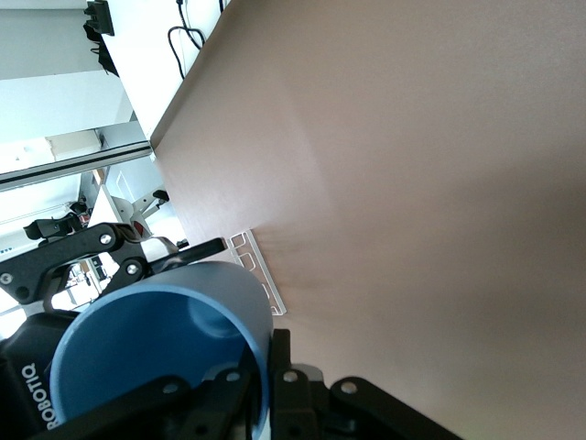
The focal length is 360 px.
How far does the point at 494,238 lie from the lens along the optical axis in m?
0.42

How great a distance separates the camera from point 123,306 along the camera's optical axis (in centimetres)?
15.5

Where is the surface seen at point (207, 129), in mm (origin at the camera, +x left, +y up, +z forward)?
(212, 221, 854)

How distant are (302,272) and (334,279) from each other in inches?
3.88

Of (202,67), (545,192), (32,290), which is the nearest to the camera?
(32,290)

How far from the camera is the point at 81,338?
0.431ft

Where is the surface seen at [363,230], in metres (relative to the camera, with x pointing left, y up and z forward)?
(-0.112, -0.015, 0.579)

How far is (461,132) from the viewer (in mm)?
407

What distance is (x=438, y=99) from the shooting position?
0.41 m

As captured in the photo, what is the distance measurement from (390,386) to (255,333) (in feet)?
2.08

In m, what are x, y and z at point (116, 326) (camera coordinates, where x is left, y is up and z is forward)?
(0.078, -0.046, 0.154)

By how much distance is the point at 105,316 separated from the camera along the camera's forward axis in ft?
0.47

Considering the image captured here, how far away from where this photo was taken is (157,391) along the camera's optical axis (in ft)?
0.35

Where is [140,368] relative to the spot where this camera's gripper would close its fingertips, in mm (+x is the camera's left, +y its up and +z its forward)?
(64, -11, 5)

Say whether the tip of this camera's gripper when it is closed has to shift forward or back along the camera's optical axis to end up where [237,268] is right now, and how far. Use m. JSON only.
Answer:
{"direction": "forward", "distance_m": 0.036}

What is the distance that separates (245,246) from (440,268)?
528 millimetres

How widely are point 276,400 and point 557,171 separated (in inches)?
14.84

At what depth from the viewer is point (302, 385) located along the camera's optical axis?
0.11 m

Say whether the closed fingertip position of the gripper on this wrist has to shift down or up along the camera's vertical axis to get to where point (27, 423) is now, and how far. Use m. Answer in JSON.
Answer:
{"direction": "down", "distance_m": 0.062}

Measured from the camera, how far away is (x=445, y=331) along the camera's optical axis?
0.52 metres

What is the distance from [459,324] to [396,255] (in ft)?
0.42

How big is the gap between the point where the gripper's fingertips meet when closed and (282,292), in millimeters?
707

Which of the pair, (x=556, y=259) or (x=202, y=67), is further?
(x=202, y=67)

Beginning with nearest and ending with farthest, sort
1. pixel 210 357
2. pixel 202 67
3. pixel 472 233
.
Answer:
pixel 210 357, pixel 472 233, pixel 202 67
